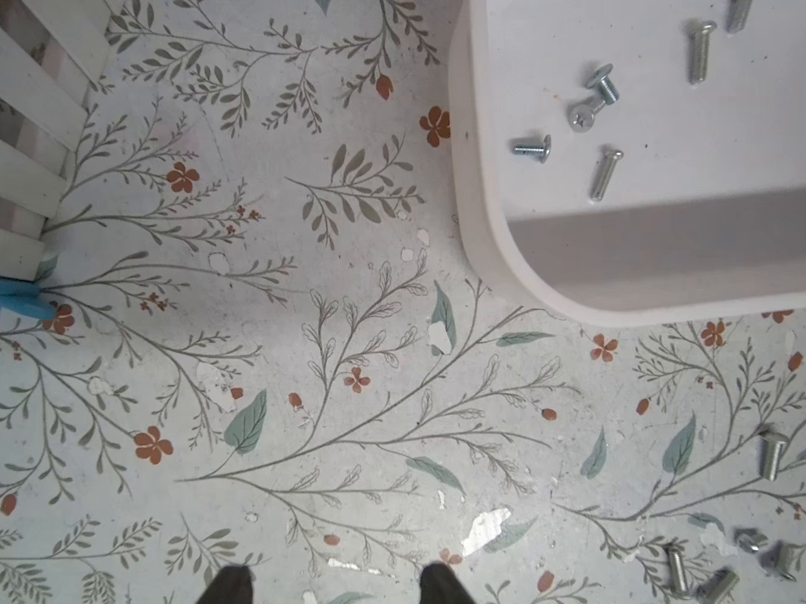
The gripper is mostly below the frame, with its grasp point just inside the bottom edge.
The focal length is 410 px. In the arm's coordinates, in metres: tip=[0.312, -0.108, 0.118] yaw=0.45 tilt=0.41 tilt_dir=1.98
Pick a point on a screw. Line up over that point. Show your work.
Screw: at (701, 38)
Where the gripper would land: (342, 448)
Offset right in the image ≈ 0.168 m
Offset up in the image ≈ 0.185 m
Image right, in the arm's axes = (cos(yaw), sin(yaw)) = (cos(0.45), sin(0.45)) = (0.900, 0.435)
Image up, in the arm's axes = (-sin(yaw), cos(yaw)) = (-0.435, 0.900)
Move = offset right * image right + offset up * image up = 0.168 * (0.900, 0.435) + 0.185 * (-0.435, 0.900) = (0.071, 0.240) m
Target = tip + move = (0.312, -0.108) + (0.071, 0.240) = (0.383, 0.132) m
Distance to move = sqrt(0.071^2 + 0.240^2) = 0.250 m
Lined up before the move (within 0.02 m)? 0.250 >= 0.02, so no
